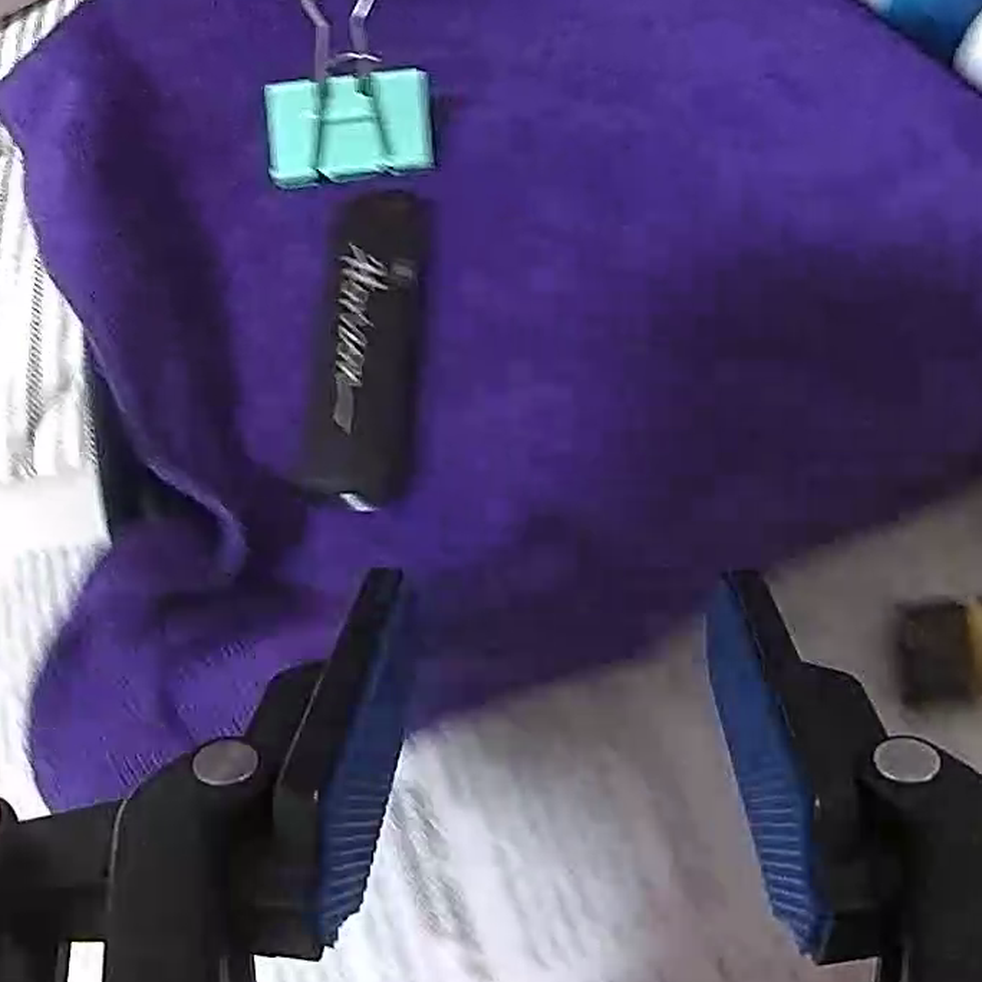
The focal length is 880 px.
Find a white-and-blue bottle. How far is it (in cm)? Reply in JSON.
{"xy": [959, 13], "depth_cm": 24.7}
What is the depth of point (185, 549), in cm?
14.6
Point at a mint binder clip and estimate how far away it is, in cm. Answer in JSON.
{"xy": [349, 128], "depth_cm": 21.9}
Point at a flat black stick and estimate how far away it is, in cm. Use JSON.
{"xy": [371, 365], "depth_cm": 18.4}
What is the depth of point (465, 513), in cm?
17.9
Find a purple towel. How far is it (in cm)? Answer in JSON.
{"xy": [579, 236], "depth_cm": 21.9}
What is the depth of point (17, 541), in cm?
17.0
